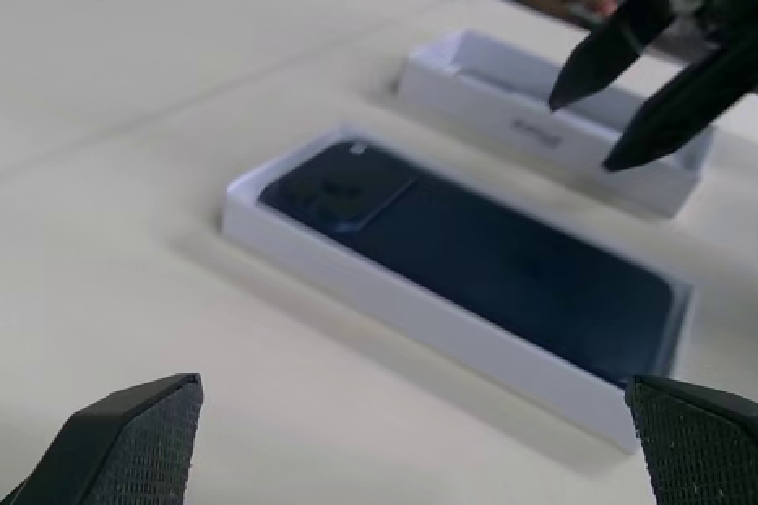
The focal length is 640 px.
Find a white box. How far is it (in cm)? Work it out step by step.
Location: (499, 106)
Opposite edges: (408, 61), (699, 177)
Size in pixels = sqrt((699 - 408)^2 + (177 - 61)^2) = 313 px
Real size: about 17.6 cm
Depth = focal length * real size / size in pixels = 640 * 17.6 / 313 = 36.0 cm
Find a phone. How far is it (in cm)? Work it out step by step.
Location: (359, 198)
Opposite edges: (304, 163), (674, 348)
Size in pixels = sqrt((674 - 304)^2 + (348 - 163)^2) = 414 px
Real size: about 15.8 cm
Depth = focal length * real size / size in pixels = 640 * 15.8 / 414 = 24.4 cm
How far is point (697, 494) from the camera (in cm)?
8.2
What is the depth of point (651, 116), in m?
0.273
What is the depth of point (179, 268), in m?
0.228
